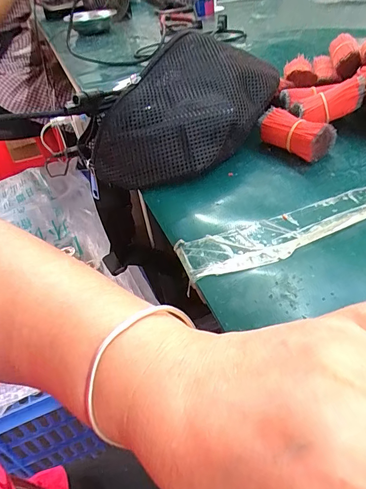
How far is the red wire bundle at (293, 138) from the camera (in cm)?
38.2
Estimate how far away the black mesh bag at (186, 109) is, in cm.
39.4
